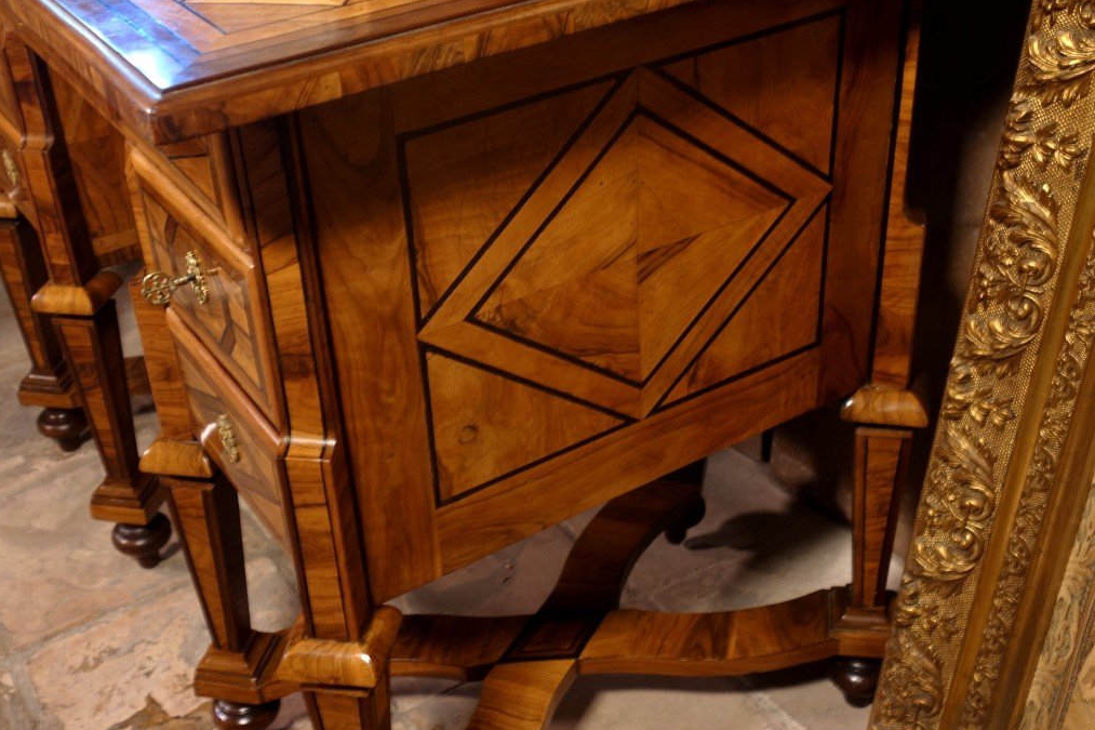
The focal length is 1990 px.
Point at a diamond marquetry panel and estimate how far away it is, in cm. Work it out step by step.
Pixel: (621, 249)
Edges: (422, 327), (827, 147)
Size in the image = sqrt((827 - 422)**2 + (327 - 147)**2) = 443 px
Physical size ~ 39.5 cm
Depth = focal length * physical size / size in the image = 1990 * 39.5 / 443 = 177.4 cm
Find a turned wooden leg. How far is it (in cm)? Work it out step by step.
Pixel: (870, 557)
Edges: (855, 702), (883, 427)
Size in the image = sqrt((883 - 855)**2 + (702 - 427)**2) = 276 px
Physical size ~ 28.9 cm
Depth = focal length * physical size / size in the image = 1990 * 28.9 / 276 = 208.4 cm
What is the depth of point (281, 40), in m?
1.492
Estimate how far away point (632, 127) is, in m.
1.725
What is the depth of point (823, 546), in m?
2.502
